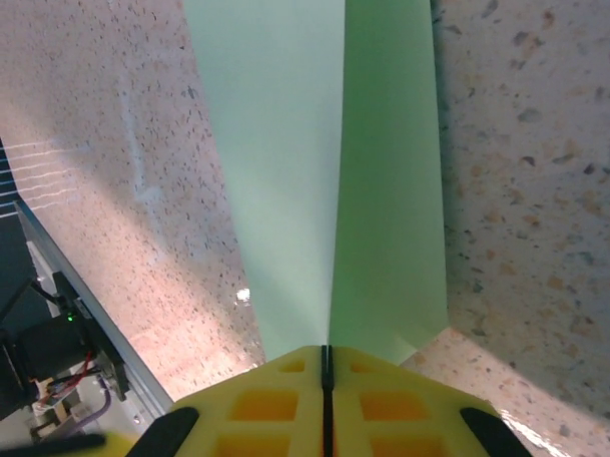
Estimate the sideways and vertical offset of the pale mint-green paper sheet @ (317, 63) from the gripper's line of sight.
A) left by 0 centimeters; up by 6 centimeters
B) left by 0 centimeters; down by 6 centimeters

A) left by 0 centimeters; up by 6 centimeters

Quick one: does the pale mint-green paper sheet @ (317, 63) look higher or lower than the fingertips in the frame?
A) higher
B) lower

A) higher

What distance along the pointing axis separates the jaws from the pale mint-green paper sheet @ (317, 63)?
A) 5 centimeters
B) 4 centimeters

B) 4 centimeters

